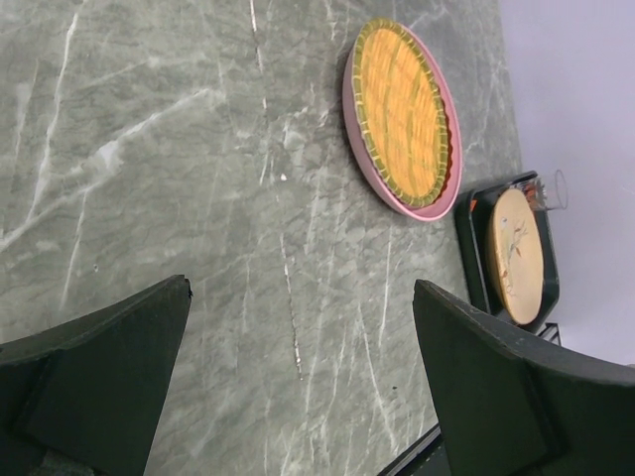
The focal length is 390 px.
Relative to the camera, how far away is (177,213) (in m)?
0.229

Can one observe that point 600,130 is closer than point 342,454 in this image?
No

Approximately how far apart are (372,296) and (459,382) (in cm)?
25.1

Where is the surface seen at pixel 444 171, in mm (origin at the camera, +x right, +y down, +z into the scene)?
(140, -76, 421)

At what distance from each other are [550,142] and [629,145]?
0.117m

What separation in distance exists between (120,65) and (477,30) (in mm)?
602

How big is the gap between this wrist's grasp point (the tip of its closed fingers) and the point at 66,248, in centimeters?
12.2

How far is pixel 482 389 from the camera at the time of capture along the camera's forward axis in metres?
0.086

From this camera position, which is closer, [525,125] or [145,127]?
[145,127]

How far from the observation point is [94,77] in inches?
8.03

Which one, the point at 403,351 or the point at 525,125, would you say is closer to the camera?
the point at 403,351

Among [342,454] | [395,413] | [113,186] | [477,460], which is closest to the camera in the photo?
[477,460]

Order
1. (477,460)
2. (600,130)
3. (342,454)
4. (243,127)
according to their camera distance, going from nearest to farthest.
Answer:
(477,460)
(243,127)
(342,454)
(600,130)

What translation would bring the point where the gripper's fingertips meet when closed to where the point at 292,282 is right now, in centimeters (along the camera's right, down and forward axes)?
(-1.2, 1.3, 13.6)

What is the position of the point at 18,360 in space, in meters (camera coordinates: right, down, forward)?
(-0.053, 0.021, 0.068)

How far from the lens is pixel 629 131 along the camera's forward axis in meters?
0.629

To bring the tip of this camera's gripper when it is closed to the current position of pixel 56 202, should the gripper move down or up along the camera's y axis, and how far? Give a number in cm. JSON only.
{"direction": "up", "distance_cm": 3.6}

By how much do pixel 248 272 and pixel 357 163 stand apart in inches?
6.19

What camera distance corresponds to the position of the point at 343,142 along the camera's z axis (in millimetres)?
346

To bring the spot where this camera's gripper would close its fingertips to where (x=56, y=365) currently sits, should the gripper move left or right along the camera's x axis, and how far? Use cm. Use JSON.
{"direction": "left", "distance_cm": 4.4}

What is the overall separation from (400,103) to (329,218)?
15.7 centimetres

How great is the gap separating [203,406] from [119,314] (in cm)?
15.0

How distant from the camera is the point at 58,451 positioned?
0.248 ft

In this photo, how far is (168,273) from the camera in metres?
0.221

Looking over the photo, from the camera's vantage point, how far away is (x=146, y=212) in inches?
8.49

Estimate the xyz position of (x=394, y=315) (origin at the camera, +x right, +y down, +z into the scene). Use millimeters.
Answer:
(75, 72, 372)

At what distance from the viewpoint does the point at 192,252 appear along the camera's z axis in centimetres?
23.3
